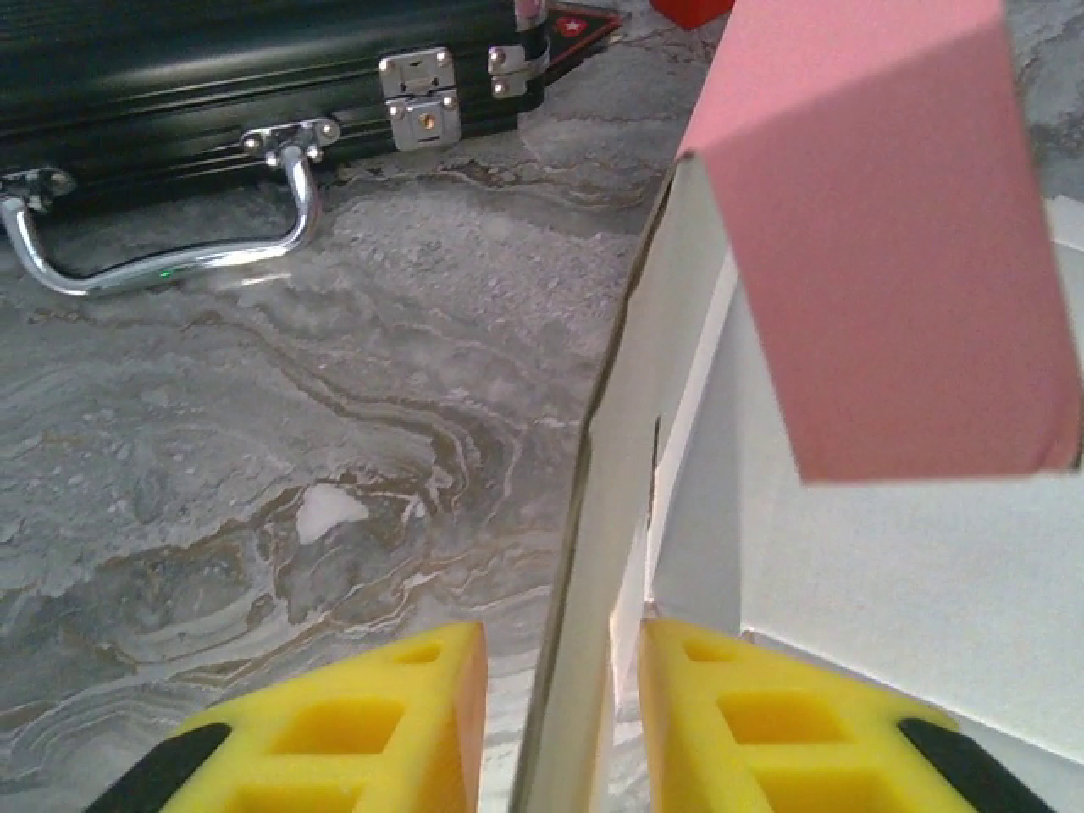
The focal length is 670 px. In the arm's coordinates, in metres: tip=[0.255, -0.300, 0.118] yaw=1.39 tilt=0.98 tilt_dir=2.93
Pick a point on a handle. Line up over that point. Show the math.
Handle: at (171, 254)
Spot straight below the gripper: (542, 725)
Gap right in the picture: about -0.136 m
Gap up in the picture: about 0.151 m
Picture right, in the arm's axes = (cos(yaw), sin(yaw)) = (cos(1.39), sin(1.39)) = (0.180, 0.984)
Picture up, in the arm's axes = (-sin(yaw), cos(yaw)) = (-0.984, 0.180)
Move = gap right * picture right + gap up * picture up = -0.136 * (0.180, 0.984) + 0.151 * (-0.984, 0.180) = (-0.173, -0.107) m
New position = tip + move = (0.255, -0.300) + (-0.173, -0.107) = (0.082, -0.407) m
Length of the move = sqrt((-0.173)^2 + (-0.107)^2) = 0.203 m
Lined up before moving (within 0.02 m)? 0.203 >= 0.02, so no
